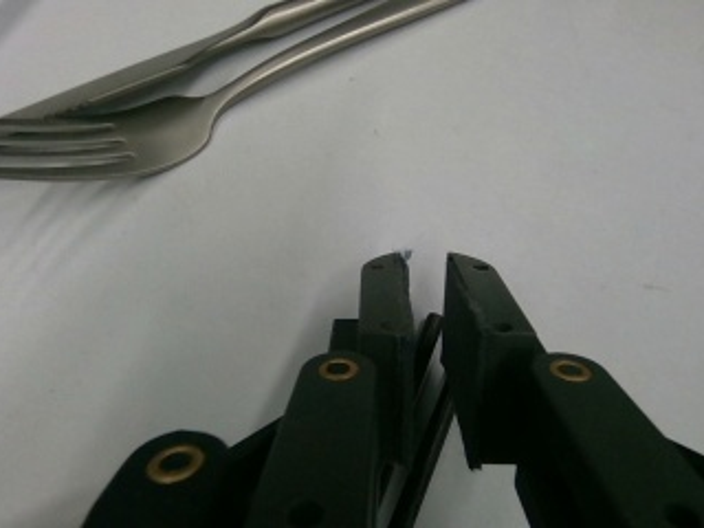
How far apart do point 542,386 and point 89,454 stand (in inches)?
3.82

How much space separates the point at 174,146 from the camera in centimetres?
13.6

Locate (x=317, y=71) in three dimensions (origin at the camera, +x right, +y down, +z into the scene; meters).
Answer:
(-0.010, -0.061, 0.150)

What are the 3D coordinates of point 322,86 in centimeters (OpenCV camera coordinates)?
(-0.9, -5.5, 14.8)

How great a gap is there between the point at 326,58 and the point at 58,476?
133 millimetres

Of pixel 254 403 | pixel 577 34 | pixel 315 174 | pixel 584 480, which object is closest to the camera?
pixel 584 480

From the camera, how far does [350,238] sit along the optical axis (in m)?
0.128

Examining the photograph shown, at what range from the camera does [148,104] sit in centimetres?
13.9

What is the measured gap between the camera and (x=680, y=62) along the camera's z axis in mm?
156

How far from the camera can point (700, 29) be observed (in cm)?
16.2

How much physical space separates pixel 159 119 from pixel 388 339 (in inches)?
4.04

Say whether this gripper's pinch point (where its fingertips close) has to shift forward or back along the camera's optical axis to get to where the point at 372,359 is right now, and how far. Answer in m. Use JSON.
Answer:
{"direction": "back", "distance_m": 0.038}

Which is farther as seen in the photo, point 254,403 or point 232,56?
point 232,56

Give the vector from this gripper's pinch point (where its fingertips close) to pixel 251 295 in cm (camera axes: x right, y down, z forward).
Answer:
(-4.2, 0.2, 1.0)

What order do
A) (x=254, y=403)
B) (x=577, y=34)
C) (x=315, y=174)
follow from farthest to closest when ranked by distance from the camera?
(x=577, y=34) → (x=315, y=174) → (x=254, y=403)

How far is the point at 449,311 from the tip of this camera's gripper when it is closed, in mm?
20

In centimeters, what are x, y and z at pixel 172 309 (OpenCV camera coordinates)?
(-4.4, 1.1, 12.0)

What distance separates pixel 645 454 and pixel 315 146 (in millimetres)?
113

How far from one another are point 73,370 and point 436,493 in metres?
0.087

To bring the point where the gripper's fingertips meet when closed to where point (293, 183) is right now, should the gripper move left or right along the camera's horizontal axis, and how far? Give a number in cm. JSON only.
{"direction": "left", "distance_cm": 3.4}

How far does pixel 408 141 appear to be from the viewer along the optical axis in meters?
0.140

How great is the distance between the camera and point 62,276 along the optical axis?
123mm

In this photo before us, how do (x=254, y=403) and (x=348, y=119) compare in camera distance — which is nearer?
(x=254, y=403)

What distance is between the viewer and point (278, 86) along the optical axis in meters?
0.147

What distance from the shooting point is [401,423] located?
2.80 inches

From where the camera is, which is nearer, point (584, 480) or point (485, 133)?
point (584, 480)

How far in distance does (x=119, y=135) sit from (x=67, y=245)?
0.033 metres
